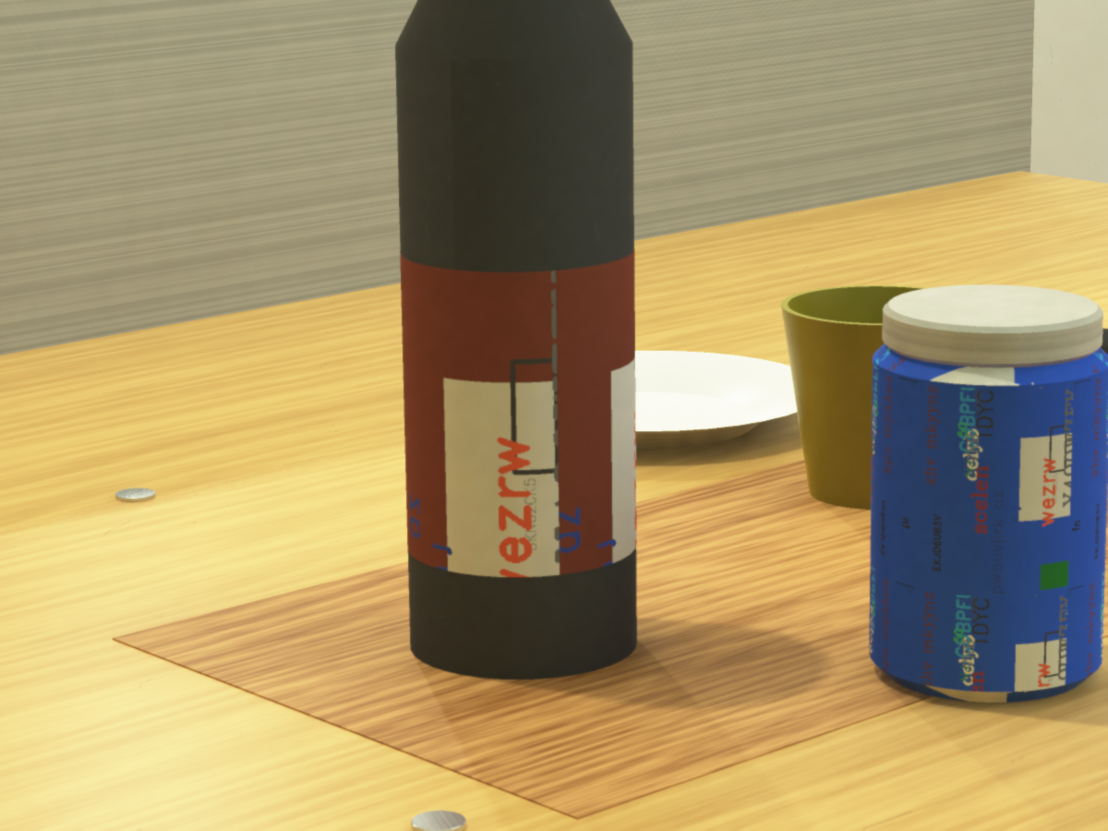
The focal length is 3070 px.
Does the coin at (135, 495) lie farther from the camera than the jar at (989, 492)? Yes
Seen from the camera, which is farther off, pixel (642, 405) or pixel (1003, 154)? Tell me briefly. Pixel (1003, 154) is the more distant one.
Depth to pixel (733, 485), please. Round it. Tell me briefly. Approximately 1.4 m.
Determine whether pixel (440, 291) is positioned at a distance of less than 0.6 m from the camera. No
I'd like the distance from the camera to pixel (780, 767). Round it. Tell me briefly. Roughly 1.1 m from the viewpoint.
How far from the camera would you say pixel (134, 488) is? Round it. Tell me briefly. 1.4 m or so.
